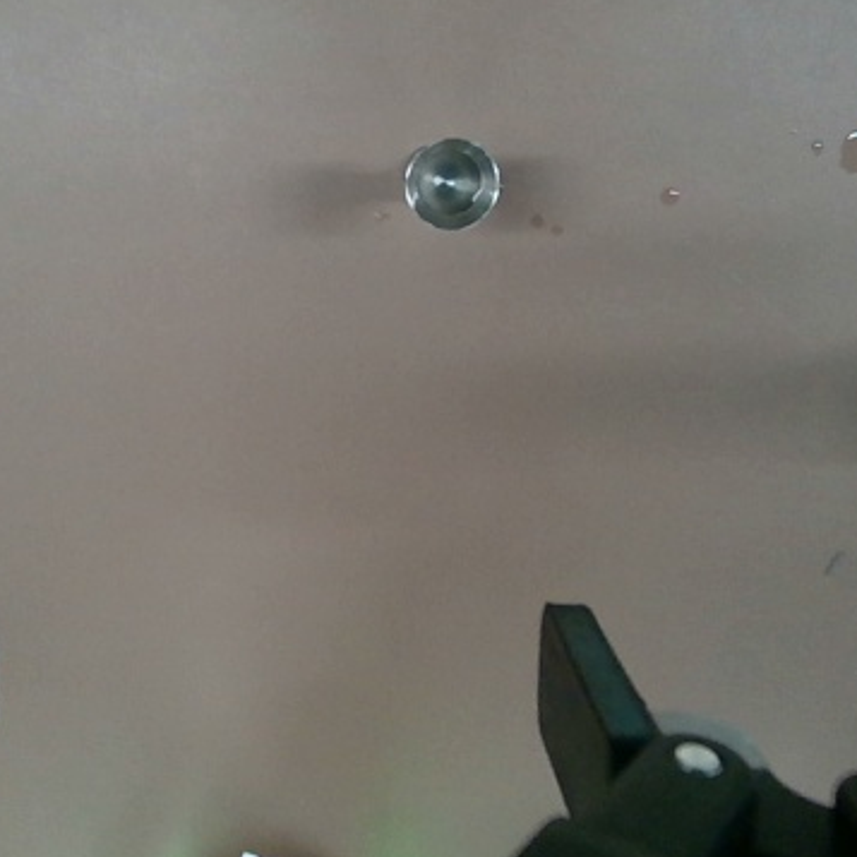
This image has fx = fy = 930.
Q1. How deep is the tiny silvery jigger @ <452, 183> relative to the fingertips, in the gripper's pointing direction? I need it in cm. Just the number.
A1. 33.8

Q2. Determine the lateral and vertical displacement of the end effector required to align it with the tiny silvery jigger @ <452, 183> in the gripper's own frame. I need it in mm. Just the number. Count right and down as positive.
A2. (+77, -99)

